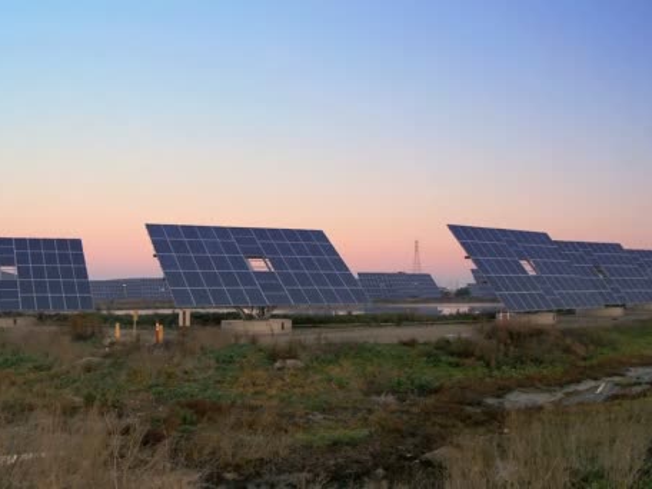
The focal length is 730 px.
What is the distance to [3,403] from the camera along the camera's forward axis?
13.8 m

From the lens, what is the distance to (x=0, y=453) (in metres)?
7.01

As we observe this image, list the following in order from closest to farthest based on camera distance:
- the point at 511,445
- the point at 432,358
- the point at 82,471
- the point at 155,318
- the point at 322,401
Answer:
the point at 82,471
the point at 511,445
the point at 322,401
the point at 432,358
the point at 155,318

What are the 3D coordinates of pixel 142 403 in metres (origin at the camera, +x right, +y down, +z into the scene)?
(-3.92, 3.41, 15.66)

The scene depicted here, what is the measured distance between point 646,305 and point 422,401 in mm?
48040

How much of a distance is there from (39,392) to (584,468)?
1167 centimetres

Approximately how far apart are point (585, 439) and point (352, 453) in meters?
3.90

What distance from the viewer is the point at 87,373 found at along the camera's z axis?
64.0 ft

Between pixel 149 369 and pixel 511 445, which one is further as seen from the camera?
pixel 149 369

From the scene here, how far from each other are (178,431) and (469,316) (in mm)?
34292

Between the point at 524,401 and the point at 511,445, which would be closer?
the point at 511,445

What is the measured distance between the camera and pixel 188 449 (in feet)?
35.7

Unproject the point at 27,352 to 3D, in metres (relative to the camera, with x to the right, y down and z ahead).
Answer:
(-9.64, 3.49, 23.76)

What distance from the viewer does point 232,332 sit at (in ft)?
94.1

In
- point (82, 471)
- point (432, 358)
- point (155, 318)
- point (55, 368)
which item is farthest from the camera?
point (155, 318)

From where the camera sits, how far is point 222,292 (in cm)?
3154

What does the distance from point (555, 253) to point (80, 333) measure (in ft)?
101

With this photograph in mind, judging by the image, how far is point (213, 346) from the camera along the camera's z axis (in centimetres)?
2422

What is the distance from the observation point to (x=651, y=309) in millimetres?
57761

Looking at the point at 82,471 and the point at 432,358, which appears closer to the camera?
the point at 82,471

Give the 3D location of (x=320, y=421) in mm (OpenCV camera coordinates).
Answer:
(-102, 3643, 15072)

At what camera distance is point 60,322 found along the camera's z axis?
37.0 meters

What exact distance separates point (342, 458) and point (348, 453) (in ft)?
1.05
